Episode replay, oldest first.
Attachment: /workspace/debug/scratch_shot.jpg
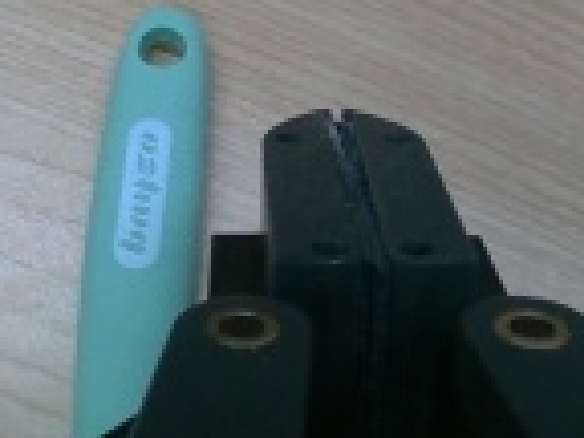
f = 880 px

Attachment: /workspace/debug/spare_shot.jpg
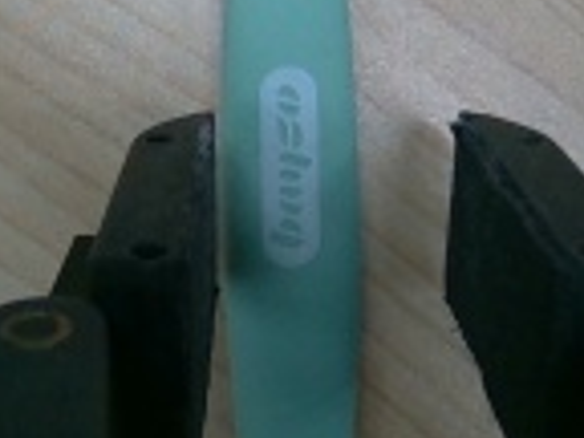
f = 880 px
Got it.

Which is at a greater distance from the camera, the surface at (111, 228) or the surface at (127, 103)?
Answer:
the surface at (127, 103)
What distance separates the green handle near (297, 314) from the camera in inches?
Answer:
about 4.3 in
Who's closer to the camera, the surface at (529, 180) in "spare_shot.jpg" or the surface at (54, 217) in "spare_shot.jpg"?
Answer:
the surface at (529, 180) in "spare_shot.jpg"
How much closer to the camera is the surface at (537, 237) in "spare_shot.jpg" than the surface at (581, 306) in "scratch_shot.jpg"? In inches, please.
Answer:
2.7 in
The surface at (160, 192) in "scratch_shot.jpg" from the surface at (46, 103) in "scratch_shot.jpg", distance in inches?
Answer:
about 1.2 in
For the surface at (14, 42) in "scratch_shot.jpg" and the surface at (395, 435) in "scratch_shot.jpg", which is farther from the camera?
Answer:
the surface at (14, 42) in "scratch_shot.jpg"
